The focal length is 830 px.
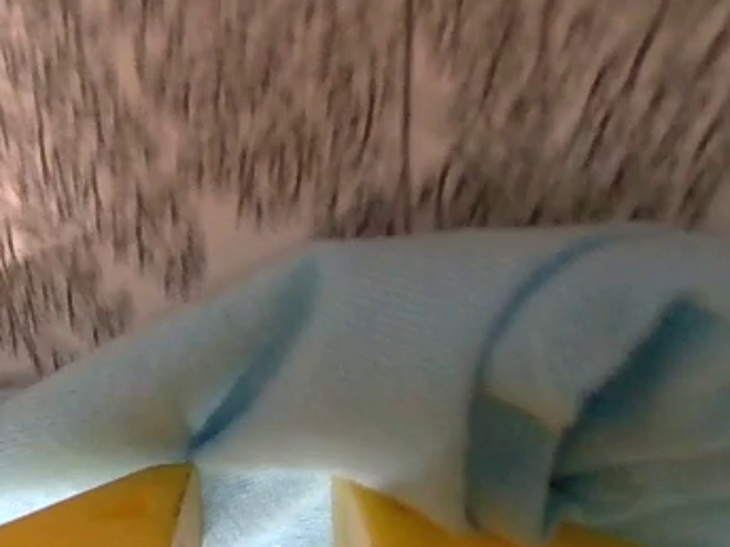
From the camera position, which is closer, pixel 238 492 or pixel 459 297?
pixel 459 297

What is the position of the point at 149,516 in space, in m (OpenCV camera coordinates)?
(-0.020, 0.022, 0.077)

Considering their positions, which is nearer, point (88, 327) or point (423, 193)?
point (423, 193)

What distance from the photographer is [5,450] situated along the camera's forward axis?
101 mm

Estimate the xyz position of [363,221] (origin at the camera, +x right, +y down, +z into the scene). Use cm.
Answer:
(0.0, -0.5, 7.5)

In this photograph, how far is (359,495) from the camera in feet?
0.28

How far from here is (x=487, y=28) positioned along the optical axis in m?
0.06

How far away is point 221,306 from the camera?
0.08 metres

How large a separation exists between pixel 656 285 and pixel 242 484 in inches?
2.00

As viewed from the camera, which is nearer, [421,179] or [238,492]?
[421,179]

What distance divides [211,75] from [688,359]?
0.05m

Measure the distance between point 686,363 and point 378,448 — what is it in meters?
0.03

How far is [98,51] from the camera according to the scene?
72 millimetres

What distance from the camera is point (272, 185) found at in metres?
0.07

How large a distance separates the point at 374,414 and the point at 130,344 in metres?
0.03

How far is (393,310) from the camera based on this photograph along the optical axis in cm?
7.5

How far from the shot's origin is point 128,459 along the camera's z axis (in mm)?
94

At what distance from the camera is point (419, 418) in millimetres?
77

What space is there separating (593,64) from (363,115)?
18mm

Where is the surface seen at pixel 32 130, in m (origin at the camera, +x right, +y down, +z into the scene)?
(-0.033, -0.014, 0.079)

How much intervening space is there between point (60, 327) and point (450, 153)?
0.176ft
